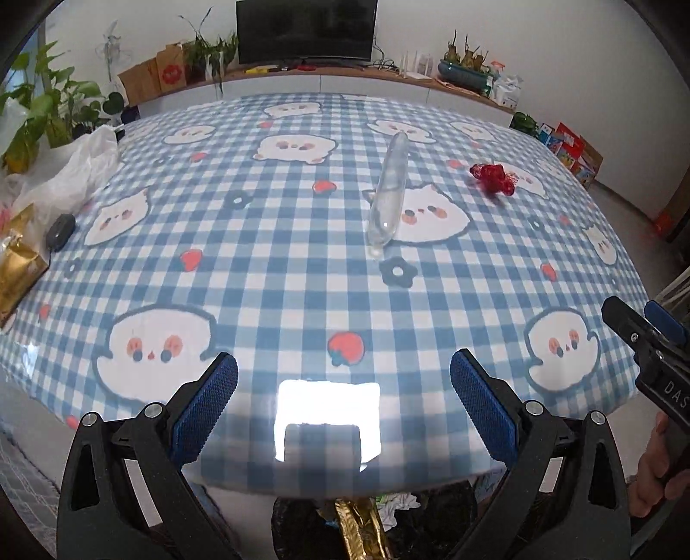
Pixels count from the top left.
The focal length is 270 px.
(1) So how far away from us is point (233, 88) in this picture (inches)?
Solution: About 40.9 in
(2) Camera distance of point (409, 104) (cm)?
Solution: About 45.2 cm
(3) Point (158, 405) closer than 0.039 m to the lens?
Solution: No
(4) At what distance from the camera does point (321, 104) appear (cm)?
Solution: About 40.4 cm
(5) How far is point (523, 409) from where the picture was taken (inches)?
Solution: About 2.5 in
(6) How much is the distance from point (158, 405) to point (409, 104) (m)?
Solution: About 0.602 m
